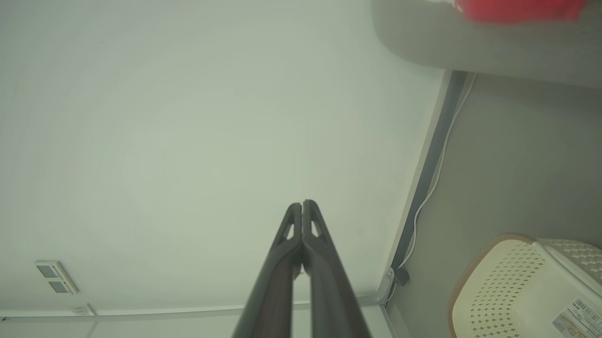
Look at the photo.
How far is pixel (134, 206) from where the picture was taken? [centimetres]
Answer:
around 71.6 cm
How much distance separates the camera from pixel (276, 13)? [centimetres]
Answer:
around 51.2 cm
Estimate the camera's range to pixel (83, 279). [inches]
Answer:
around 33.1 in
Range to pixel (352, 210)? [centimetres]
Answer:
around 81.9 cm
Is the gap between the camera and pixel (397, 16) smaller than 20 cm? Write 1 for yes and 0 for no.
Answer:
0
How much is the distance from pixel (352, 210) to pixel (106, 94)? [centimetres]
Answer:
around 77.7 cm
